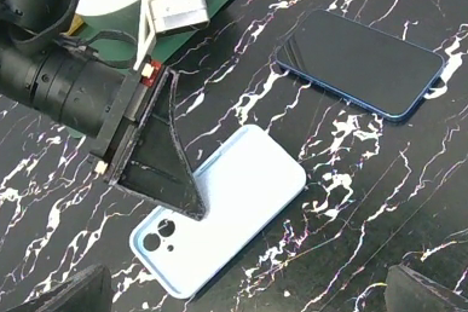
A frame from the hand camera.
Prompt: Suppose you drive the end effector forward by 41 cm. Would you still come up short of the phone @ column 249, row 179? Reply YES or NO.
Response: NO

